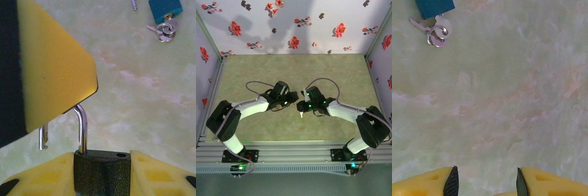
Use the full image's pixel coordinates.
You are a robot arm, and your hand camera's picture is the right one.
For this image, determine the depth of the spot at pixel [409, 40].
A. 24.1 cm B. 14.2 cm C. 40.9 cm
B
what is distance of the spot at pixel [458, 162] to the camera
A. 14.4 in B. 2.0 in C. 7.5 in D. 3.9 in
C
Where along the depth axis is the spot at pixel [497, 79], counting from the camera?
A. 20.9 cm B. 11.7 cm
A
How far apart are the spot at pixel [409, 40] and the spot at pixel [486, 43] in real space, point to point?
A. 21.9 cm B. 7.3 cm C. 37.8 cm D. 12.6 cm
B
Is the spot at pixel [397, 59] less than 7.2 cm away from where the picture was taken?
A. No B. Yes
A
